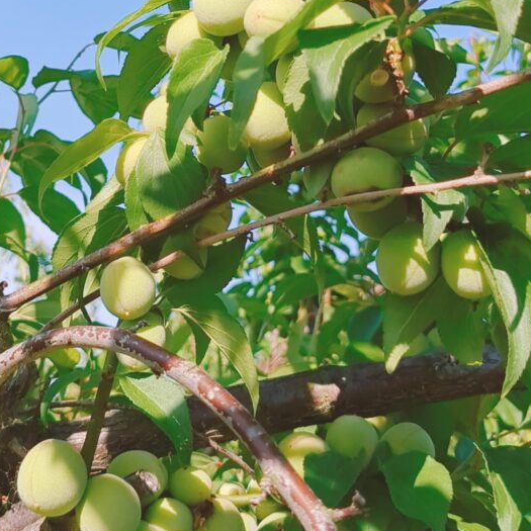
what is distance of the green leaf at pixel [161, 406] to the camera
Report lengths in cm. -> 72.7cm
